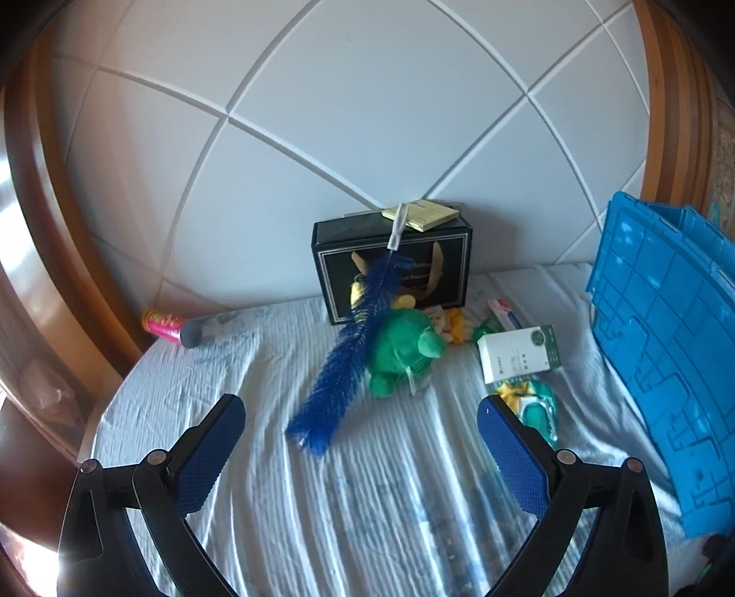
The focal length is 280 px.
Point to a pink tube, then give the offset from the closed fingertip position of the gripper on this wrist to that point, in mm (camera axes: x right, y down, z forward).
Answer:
[170, 329], offset (-441, 0, 412)

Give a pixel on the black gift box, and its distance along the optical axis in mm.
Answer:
[423,257], 482 mm

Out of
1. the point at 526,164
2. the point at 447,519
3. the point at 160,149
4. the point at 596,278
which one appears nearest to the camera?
the point at 447,519

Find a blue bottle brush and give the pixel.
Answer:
[349,349]

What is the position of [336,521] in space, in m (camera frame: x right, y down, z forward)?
(-0.035, 0.269, 0.295)

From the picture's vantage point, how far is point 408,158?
0.484 meters

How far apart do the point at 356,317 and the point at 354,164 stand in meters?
0.296

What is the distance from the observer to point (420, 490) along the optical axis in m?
0.316

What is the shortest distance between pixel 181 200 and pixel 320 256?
34.7 centimetres

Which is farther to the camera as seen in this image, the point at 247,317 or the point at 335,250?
the point at 247,317

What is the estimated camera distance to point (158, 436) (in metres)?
0.399

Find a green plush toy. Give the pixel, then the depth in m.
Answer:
(400, 354), 0.402 m

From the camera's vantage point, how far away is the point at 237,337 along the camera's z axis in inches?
22.95

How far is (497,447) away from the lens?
0.299 feet

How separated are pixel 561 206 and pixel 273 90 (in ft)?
2.294

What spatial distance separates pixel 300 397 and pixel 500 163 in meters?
0.608

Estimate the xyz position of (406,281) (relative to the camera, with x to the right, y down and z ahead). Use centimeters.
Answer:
(8.0, -5.9, 51.6)

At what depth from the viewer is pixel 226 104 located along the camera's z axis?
1.216ft

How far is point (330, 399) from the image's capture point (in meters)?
0.389

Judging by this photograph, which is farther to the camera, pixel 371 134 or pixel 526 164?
pixel 526 164

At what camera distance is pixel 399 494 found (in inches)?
12.44

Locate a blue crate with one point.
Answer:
[666,345]

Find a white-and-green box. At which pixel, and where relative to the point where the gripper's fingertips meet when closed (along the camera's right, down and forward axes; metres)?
(515, 354), offset (0.244, 0.030, 0.274)
